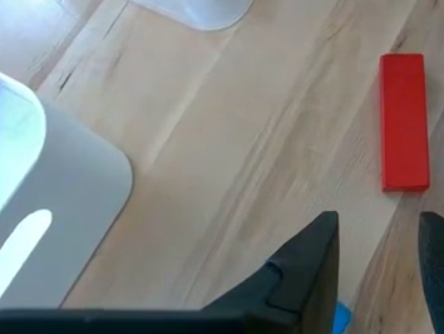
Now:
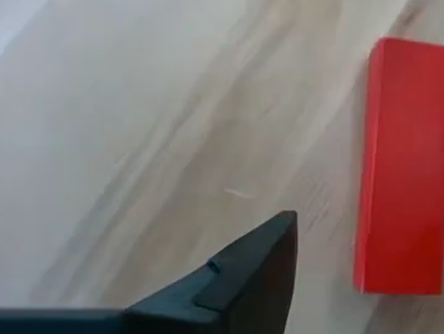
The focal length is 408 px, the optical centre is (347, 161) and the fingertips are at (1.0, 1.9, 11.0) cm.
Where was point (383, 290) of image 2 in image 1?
[396, 186]
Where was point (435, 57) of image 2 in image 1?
[413, 60]
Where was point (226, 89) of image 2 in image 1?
[303, 95]
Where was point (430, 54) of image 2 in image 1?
[410, 60]
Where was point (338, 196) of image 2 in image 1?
[370, 143]
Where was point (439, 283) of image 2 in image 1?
[428, 177]
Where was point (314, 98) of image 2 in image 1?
[350, 93]
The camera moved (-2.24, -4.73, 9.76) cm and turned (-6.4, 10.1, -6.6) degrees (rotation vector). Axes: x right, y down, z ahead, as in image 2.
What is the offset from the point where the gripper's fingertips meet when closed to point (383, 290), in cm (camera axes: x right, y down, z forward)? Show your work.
Same point in image 1: (396, 186)
Lens distortion: small
Without the rotation = (396, 186) rotated by (6.4, -10.1, 6.6) degrees = (323, 142)
Parallax in y = 142 − 290 = -148 px
Pixels from centre = 142 − 161 = -19 px
Depth = (focal length × move down − pixels from centre × move ahead) ÷ parallax = (408 × (-4.73) − (-19) × 9.76) ÷ (-148) = (-1929.84 − (-185.44)) ÷ (-148) = -1744.4 ÷ (-148) = 11.8 cm
Right of the camera = (x − centre x) × depth ÷ focal length = (383 − 347) × 11.8 ÷ 408 = 1.0 cm
Down from the camera = (y − centre y) × depth ÷ focal length = (290 − 161) × 11.8 ÷ 408 = 3.7 cm
Offset = (right, down, depth) − fingertips = (1.0, 3.7, 11.8) − (1.0, 1.9, 11.0) = (0.0, 1.8, 0.8) cm
Between the fingers? no
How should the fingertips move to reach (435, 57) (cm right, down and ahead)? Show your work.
Same point in image 1: (413, 60)
Lens distortion: small
Without the rotation = (413, 60) rotated by (6.4, -10.1, 6.6) degrees = (356, 16)
Parallax in x = 356 − 435 = -79 px
Pixels from centre = 356 − 347 = 9 px
Depth = (focal length × move right − pixels from centre × move ahead) ÷ parallax = (408 × (-2.24) − 9 × 9.76) ÷ (-79) = (-913.92 − 87.84) ÷ (-79) = -1001.76 ÷ (-79) = 12.7 cm
Right of the camera = (x − centre x) × depth ÷ focal length = (435 − 347) × 12.7 ÷ 408 = 2.7 cm
Down from the camera = (y − centre y) × depth ÷ focal length = (57 − 161) × 12.7 ÷ 408 = -3.2 cm
Offset = (right, down, depth) − fingertips = (2.7, -3.2, 12.7) − (1.0, 1.9, 11.0) = (1.7, -5.1, 1.7) cm
Between the fingers? no
